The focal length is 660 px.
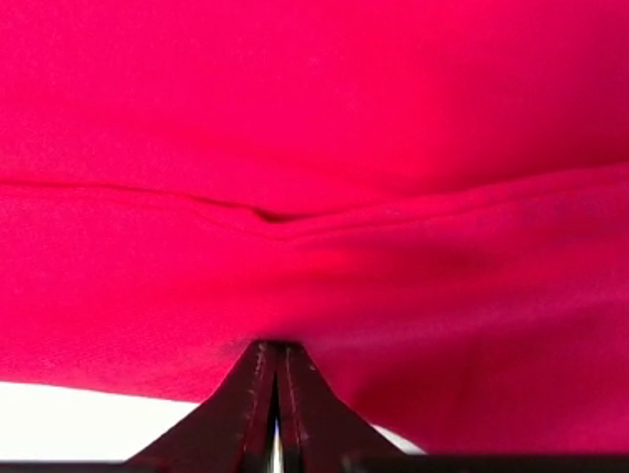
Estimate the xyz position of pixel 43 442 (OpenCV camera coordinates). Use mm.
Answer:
(-81, 62, 189)

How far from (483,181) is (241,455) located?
7.9cm

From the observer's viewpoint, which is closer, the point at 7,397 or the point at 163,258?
the point at 163,258

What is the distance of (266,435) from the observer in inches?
3.46

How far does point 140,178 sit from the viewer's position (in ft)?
0.487

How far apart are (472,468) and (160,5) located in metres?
0.127

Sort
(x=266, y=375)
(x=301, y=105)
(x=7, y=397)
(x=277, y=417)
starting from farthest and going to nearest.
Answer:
(x=7, y=397) > (x=301, y=105) > (x=266, y=375) > (x=277, y=417)

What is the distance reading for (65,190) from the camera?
15.4cm

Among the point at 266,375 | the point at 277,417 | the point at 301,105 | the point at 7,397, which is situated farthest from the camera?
the point at 7,397

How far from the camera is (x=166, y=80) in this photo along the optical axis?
14.1cm

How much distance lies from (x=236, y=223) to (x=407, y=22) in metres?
0.055

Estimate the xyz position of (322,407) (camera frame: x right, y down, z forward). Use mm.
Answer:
(1, 26, 99)

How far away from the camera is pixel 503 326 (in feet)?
0.449

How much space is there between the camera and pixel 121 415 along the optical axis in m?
0.179

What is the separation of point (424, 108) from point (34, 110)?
8.8 cm

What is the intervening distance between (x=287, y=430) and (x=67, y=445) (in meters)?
0.125

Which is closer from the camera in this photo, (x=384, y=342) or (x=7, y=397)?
(x=384, y=342)

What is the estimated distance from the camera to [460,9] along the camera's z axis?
12.6 centimetres

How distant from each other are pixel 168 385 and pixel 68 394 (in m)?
0.038

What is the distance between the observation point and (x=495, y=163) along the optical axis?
0.132 metres

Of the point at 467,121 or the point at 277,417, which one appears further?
the point at 467,121

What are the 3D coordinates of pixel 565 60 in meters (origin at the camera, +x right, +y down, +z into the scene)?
(0.046, -0.032, 0.125)

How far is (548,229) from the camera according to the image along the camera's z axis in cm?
13.0
